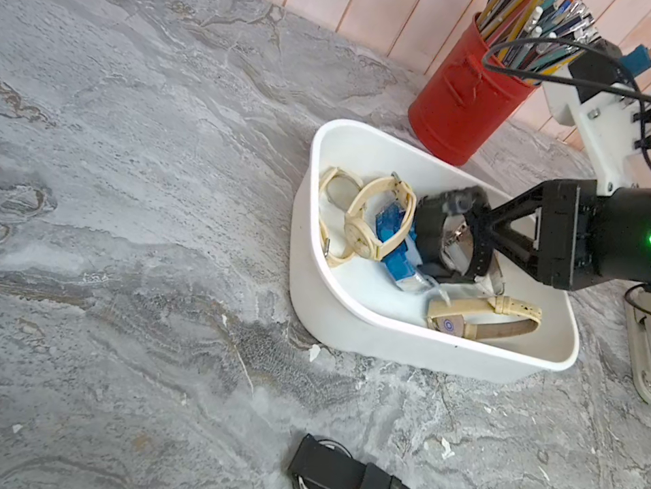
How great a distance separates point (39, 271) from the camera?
0.261 meters

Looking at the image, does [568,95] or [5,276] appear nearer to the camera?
[5,276]

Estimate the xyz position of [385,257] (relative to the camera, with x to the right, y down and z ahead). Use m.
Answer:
(0.047, 0.011, 0.351)

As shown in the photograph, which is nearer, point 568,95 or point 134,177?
point 568,95

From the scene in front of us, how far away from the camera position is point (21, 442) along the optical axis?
0.217m

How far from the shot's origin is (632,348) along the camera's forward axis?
0.494 metres

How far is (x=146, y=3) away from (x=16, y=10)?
9.5 cm

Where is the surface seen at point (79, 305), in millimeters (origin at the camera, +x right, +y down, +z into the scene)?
(-128, 31, 260)

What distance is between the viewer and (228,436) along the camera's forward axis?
0.837 feet

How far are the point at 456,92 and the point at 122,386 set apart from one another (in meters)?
0.381

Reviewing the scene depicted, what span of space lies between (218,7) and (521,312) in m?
0.372

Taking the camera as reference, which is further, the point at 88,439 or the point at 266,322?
the point at 266,322

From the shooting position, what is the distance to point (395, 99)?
0.526 metres

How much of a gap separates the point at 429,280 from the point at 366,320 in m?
0.132

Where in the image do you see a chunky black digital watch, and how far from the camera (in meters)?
[449,233], 0.340 meters

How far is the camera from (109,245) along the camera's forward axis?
0.939 ft

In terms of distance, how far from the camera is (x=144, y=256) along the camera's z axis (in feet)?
0.957

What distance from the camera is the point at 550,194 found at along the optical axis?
0.277 m
